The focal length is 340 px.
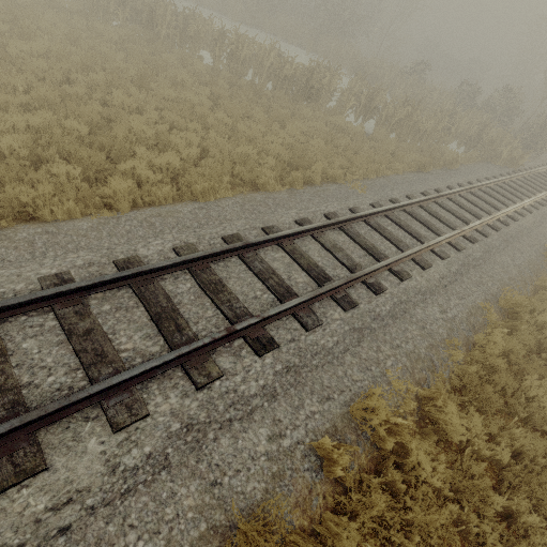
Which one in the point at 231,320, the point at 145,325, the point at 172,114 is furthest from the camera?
the point at 172,114

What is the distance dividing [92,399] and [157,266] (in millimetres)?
2200

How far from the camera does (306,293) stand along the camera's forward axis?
20.4 ft

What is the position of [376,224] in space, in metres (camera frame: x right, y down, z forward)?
(2.62, -1.24, 9.07)

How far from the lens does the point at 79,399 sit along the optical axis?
3402mm

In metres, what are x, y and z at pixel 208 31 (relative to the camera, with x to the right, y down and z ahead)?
(-3.60, -13.00, 19.22)

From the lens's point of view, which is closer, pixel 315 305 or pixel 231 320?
pixel 231 320

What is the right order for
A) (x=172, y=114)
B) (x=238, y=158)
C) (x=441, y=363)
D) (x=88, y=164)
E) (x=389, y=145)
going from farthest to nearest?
(x=389, y=145), (x=172, y=114), (x=238, y=158), (x=88, y=164), (x=441, y=363)

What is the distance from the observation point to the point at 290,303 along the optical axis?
5531mm

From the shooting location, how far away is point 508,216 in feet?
42.8

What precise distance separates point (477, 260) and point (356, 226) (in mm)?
3754

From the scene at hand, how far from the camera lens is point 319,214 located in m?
8.60

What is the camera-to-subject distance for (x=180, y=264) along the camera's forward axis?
554 centimetres

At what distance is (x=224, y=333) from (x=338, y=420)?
2.00 m

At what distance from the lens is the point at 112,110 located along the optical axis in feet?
32.3

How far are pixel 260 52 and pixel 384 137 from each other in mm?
7319

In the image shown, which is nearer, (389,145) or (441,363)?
(441,363)

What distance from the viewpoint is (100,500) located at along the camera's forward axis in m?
3.09

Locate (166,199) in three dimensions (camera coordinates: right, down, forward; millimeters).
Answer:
(-2417, -1632, 7678)

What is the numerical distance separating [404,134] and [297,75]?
19.4 feet

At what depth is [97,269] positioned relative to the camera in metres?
5.06

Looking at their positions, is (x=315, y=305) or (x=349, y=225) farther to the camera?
(x=349, y=225)

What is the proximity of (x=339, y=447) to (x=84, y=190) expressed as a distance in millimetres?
6294
